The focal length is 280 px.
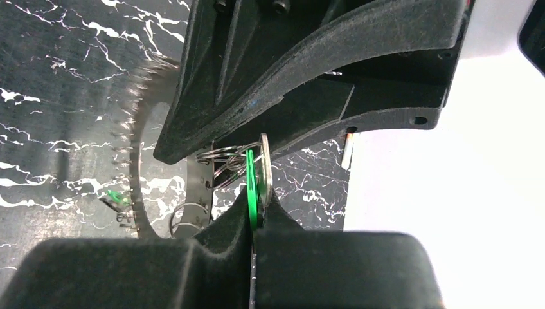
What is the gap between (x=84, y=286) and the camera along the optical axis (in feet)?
0.102

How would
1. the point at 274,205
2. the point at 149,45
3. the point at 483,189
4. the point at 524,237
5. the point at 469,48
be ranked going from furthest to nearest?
the point at 469,48, the point at 483,189, the point at 524,237, the point at 149,45, the point at 274,205

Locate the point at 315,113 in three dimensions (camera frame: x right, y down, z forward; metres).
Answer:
(0.020, -0.021, 0.133)

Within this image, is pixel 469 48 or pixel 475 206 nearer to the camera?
pixel 475 206

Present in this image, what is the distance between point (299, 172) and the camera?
0.576 m

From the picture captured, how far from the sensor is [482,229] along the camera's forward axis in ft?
1.858

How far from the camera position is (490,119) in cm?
59.1

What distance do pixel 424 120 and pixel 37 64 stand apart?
333mm

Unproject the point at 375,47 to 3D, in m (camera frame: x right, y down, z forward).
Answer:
(0.034, -0.036, 0.092)

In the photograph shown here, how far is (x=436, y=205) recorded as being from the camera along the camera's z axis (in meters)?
0.626

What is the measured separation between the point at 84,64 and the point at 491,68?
2.472 feet

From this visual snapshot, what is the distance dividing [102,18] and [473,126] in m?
0.704

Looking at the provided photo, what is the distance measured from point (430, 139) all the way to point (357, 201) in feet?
0.773

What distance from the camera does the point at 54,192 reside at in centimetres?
27.6

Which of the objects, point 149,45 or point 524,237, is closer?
point 149,45

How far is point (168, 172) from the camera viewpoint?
365mm

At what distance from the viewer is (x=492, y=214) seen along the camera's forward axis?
561 millimetres
